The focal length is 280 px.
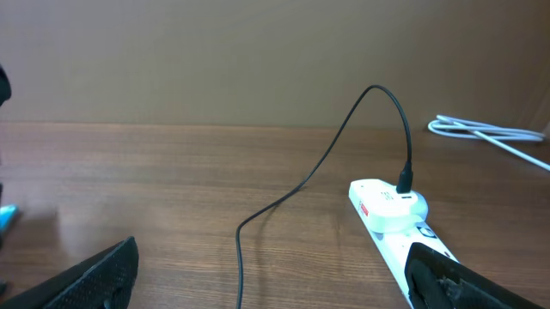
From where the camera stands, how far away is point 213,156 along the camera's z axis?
501 mm

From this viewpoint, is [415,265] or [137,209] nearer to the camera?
[415,265]

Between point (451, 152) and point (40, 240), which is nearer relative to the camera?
point (40, 240)

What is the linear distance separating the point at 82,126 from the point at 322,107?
1.768 ft

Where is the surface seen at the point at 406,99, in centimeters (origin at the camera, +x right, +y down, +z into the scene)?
(28.4, -11.5, 58.5)

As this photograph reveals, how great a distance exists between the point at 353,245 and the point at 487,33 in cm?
49.4

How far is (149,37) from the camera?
0.545 metres

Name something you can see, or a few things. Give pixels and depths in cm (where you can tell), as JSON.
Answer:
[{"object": "socket", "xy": [404, 232], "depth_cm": 29.5}, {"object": "cable", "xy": [326, 154]}]

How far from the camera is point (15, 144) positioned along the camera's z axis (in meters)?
0.546

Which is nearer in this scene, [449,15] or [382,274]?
[382,274]

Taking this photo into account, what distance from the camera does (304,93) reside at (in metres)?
0.590

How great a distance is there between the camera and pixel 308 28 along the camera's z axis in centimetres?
52.7

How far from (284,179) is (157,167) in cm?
21.4

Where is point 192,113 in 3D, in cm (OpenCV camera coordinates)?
(-17.9, -8.9, 62.2)

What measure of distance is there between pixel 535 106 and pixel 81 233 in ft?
2.758

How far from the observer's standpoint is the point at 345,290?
270mm

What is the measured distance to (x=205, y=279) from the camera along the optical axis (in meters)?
0.281

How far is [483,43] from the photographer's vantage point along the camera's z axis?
52.5 centimetres
